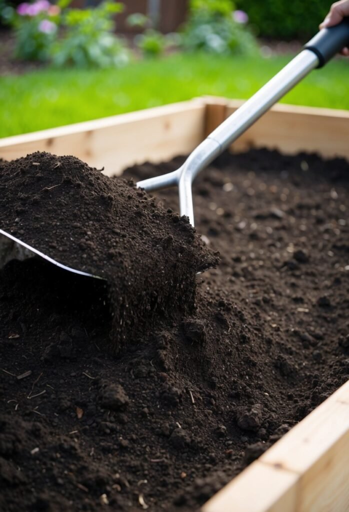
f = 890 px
Check: pixel 320,283 nearer than 900 millimeters to camera?
no
Check: the soil particle near 113,397 nearer than 500 millimeters to camera?
no
Check: pixel 154,384 nearer than 2000 millimeters to camera?
yes
Check: pixel 134,360 nearer than 2200 millimeters to camera?
yes
Check: pixel 130,309 nearer than 710 millimeters to camera?
no
How far would I have to move to get from pixel 134,360 to the soil particle near 113,397 in a straight line?
approx. 54 millimeters
